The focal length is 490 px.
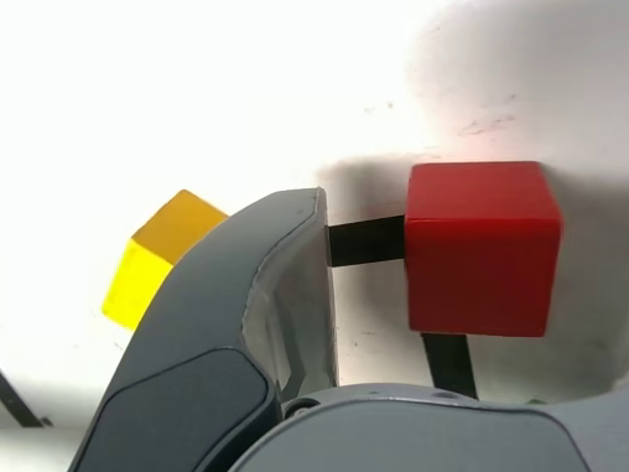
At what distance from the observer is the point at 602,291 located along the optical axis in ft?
0.560

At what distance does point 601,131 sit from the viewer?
0.474ft

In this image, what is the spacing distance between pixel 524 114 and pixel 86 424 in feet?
0.959

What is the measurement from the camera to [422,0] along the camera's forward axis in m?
0.138

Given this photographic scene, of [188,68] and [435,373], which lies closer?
[188,68]

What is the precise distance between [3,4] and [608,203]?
0.217 metres

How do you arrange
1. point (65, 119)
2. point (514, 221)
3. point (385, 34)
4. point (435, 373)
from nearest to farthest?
point (514, 221) → point (385, 34) → point (65, 119) → point (435, 373)

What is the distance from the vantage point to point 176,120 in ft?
0.579

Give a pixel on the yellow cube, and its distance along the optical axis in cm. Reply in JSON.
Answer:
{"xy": [156, 262], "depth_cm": 16.0}

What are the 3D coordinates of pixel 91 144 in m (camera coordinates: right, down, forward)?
(-0.088, -0.036, 0.190)

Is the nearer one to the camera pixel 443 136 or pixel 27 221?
pixel 443 136

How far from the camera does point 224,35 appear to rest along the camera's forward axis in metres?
0.157

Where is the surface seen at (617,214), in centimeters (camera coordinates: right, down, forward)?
(9.9, -0.7, 15.6)

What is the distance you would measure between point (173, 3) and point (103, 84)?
4.3 cm

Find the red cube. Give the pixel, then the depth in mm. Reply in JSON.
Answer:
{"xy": [481, 248], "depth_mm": 125}

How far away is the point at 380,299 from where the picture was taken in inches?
7.67

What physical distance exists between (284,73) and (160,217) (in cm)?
6.6

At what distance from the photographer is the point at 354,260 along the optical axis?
18.9 cm

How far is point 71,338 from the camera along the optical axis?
254 mm
